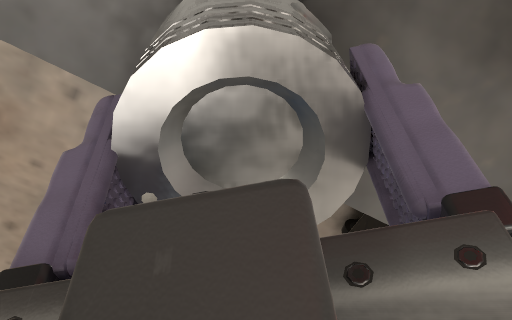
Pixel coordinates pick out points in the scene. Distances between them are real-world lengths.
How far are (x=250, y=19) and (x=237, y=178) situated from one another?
55 mm

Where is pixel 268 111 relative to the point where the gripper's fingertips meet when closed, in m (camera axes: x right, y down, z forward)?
(0.009, 0.006, -0.026)

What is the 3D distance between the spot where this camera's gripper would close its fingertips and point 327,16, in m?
0.05

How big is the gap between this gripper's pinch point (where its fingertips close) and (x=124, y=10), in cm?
6.2

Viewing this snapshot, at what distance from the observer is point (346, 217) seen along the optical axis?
55.51 inches

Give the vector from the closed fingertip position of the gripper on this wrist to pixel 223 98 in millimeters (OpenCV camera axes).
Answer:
(-5, 3, -29)

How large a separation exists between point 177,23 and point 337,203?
7.8 centimetres

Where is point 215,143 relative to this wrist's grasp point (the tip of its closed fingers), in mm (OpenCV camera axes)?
(-8, 16, -20)

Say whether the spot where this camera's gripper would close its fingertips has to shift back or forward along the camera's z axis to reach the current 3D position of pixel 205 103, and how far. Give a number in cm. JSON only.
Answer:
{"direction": "back", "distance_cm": 2.8}

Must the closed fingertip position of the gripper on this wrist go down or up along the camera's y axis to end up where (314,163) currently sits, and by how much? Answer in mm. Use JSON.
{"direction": "down", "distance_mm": 23}

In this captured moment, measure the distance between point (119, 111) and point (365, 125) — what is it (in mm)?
72

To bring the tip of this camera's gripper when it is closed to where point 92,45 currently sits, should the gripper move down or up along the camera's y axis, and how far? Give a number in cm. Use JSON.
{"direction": "up", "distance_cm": 2.7}

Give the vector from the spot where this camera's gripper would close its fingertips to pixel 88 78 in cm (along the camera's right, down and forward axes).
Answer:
(-6.8, -1.4, 2.7)

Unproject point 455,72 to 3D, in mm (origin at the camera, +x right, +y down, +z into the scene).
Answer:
(90, -39, 188)

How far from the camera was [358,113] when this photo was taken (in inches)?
4.85

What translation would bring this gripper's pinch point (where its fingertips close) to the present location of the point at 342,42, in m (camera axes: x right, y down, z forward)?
(0.042, -0.029, 0.022)

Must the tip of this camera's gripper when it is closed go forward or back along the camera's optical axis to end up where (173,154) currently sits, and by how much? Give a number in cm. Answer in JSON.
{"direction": "back", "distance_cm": 2.3}

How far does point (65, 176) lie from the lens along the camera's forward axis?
0.12 meters

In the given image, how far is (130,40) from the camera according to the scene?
17.5cm

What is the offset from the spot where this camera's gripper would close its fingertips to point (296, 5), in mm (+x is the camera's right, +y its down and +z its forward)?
(19, -31, -15)
